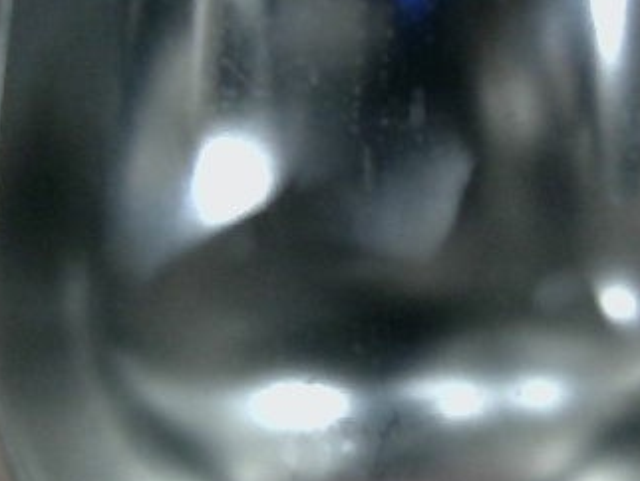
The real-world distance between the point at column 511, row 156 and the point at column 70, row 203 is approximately 2.0 inches.
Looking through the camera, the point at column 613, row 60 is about 4.1 inches away.
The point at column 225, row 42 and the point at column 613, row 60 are 1.7 inches apart.
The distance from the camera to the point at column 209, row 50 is 4.1 inches.
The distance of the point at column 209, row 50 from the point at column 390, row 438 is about 2.0 inches.
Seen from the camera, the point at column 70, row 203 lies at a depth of 4.0 inches.
